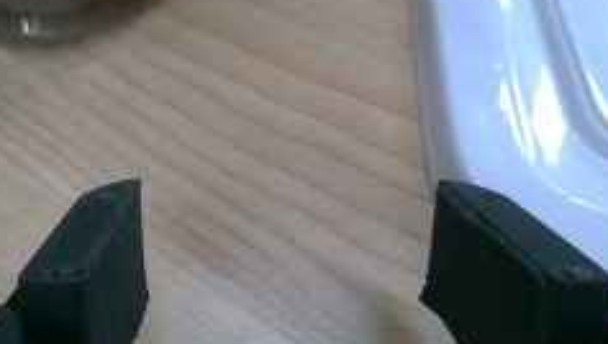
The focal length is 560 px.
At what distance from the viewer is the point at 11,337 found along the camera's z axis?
0.058 meters

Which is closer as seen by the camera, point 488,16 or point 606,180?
point 606,180

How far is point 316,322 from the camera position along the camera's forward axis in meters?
0.116

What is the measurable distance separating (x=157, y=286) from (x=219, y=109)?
0.172ft

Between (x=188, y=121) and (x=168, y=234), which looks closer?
(x=168, y=234)

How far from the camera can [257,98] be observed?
151mm

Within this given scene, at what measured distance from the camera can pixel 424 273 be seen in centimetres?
12.6

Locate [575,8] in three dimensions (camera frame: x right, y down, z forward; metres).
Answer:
(0.077, -0.046, 0.169)

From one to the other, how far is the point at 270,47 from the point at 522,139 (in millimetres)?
72

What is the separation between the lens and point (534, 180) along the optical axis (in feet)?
0.428

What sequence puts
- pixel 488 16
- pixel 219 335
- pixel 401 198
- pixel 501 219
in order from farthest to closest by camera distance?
pixel 488 16 > pixel 401 198 > pixel 219 335 > pixel 501 219

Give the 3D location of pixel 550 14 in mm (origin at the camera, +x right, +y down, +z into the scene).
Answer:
(69, -45, 168)

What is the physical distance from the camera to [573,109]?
0.488ft

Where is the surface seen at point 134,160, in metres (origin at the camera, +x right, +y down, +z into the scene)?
(-0.042, -0.003, 0.135)

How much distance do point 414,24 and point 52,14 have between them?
10.7 cm

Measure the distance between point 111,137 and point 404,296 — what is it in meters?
0.081

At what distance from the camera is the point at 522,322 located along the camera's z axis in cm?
7.5

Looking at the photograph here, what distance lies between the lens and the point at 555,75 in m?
0.156

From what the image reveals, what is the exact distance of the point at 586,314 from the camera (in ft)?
0.235

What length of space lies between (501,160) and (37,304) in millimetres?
104

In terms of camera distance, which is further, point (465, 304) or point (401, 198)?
point (401, 198)

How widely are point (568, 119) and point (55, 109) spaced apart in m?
0.131

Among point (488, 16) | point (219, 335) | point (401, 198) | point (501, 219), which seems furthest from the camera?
point (488, 16)
